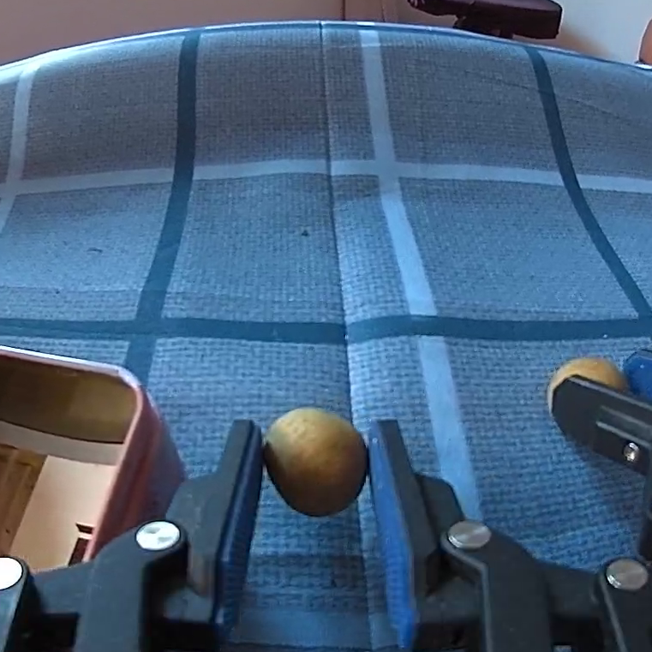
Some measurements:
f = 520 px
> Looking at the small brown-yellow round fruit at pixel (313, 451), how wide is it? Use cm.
2.3 cm.
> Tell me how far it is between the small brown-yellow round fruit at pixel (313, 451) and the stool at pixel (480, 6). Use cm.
192.2 cm.
